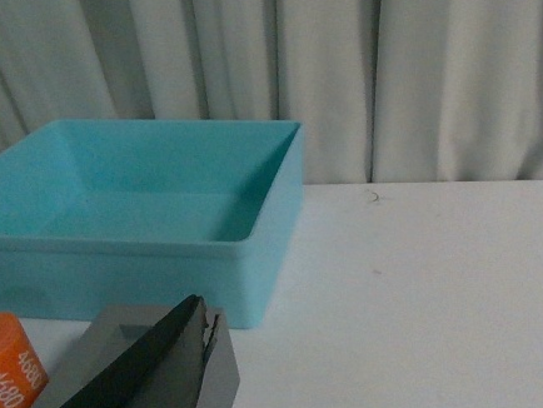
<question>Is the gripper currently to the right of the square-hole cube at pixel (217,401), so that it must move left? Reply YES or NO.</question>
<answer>YES</answer>
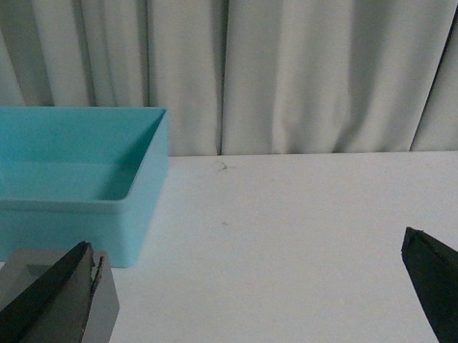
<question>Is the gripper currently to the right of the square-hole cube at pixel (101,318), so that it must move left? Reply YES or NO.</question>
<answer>YES</answer>
